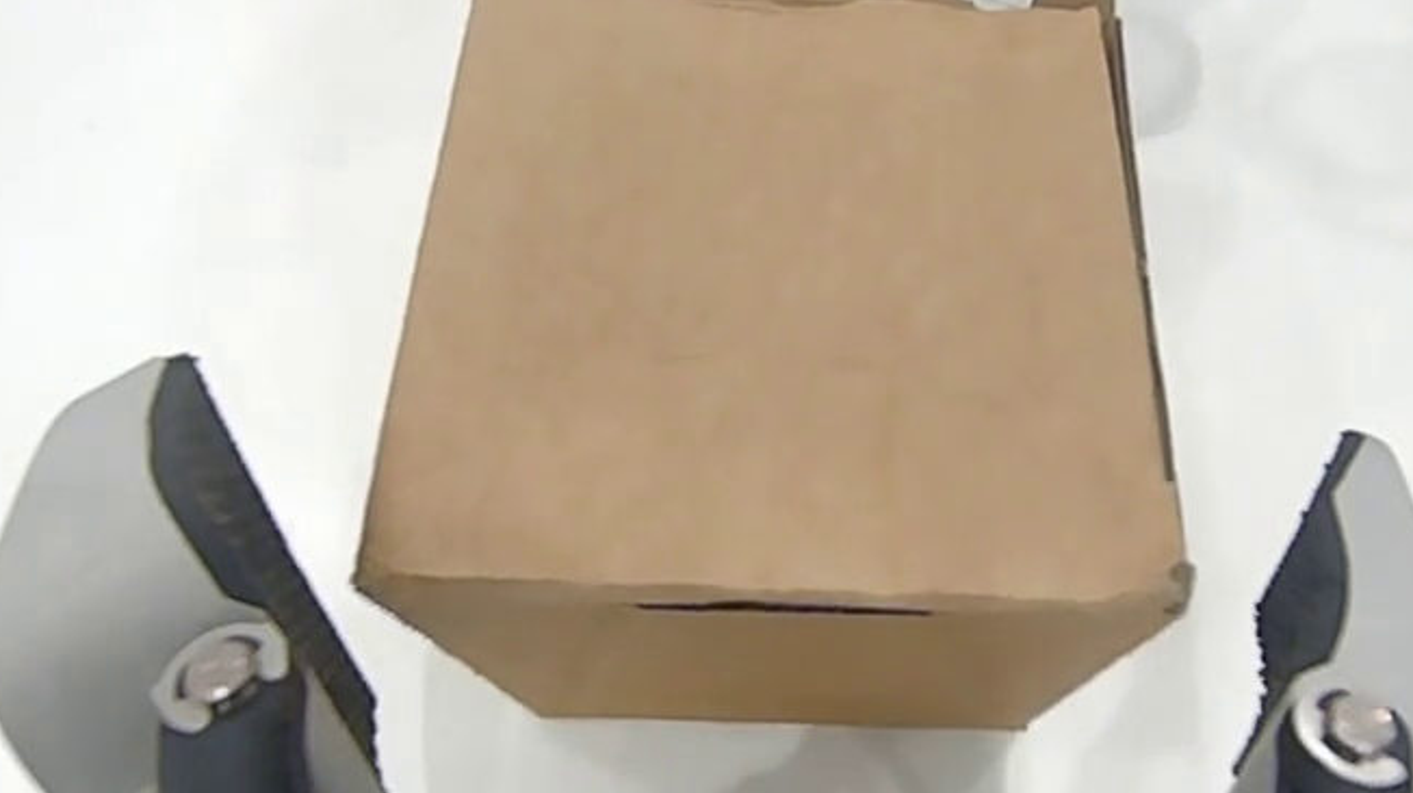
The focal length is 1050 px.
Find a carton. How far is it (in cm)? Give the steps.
Position in the image: (785, 315)
Edges: (411, 289), (1152, 315)
Size in the image = sqrt((1152 - 411)^2 + (315 - 289)^2) = 741 px
Actual size: about 7.8 cm
Distance = focal length * actual size / size in the image = 1050 * 7.8 / 741 = 11.1 cm
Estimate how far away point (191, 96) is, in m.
0.22
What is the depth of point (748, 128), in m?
0.12
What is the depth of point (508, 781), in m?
0.16
